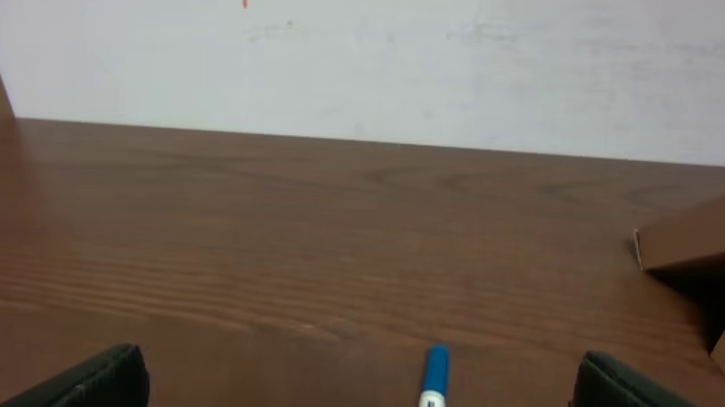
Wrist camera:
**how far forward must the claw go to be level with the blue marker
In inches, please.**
4.8 inches

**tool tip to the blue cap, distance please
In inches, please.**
8.9 inches

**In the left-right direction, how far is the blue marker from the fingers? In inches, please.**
1.7 inches right

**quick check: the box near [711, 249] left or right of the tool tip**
right

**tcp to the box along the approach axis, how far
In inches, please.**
8.1 inches

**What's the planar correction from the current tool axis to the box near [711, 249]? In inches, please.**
9.7 inches right and 3.7 inches down

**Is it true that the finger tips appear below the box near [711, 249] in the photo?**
yes

